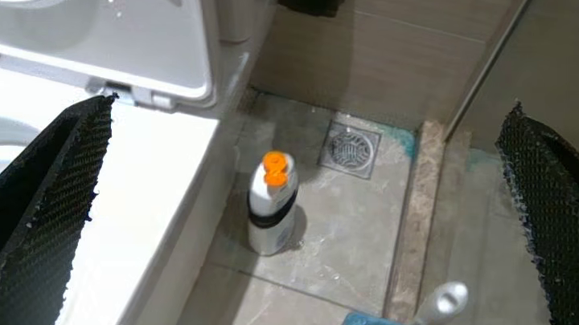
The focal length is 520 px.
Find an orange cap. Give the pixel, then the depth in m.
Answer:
[275, 164], 0.668 m

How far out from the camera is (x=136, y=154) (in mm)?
501

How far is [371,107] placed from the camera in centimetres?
97.2

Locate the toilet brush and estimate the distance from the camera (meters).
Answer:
(418, 324), 0.478 meters

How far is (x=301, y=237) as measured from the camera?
89.8cm

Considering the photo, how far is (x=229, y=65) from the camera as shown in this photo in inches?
21.22

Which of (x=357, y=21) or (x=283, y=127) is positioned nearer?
(x=357, y=21)

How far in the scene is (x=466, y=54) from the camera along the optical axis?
79.4 cm

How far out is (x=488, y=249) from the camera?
0.887m

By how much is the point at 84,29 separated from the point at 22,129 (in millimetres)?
146

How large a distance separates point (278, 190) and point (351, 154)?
0.331m

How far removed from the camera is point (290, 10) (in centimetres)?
80.8

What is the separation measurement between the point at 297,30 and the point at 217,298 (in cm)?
45.4

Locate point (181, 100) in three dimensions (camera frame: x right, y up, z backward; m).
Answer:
(-0.108, 0.061, -0.505)

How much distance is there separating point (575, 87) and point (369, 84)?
313mm

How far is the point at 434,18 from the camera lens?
2.461 feet

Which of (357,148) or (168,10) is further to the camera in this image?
(357,148)

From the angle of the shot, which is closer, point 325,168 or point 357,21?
point 357,21

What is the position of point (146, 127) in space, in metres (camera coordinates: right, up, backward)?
(-0.145, 0.036, -0.514)
